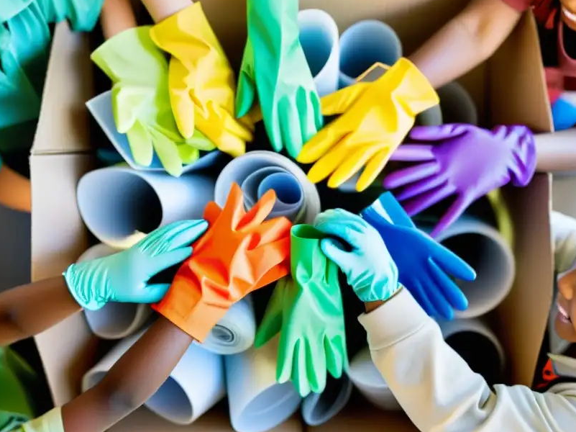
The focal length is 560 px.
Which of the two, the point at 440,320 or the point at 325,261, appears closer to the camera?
the point at 325,261

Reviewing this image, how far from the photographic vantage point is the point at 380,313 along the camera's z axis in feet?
2.07

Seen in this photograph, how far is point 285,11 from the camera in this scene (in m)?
0.61

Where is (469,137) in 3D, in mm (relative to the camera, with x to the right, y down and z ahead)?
(210, -90, 647)

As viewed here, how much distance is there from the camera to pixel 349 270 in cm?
60

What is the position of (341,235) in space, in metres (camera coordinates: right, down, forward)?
(0.06, 0.02, 0.58)

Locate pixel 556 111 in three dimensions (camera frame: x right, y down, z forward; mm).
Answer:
(427, -165, 888)

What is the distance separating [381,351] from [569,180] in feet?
1.99

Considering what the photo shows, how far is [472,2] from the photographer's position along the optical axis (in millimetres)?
690

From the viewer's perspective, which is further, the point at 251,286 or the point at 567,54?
the point at 567,54

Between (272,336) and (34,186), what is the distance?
12.9 inches

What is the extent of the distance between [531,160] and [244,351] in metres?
0.41

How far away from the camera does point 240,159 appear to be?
638mm

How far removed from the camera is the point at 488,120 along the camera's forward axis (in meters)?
0.81

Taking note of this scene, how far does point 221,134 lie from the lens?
2.11 feet

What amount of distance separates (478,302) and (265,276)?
28cm

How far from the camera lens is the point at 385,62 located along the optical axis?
74cm

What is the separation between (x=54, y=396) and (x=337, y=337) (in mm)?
364

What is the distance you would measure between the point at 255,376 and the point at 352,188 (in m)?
0.26

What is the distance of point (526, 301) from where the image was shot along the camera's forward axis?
0.70 m
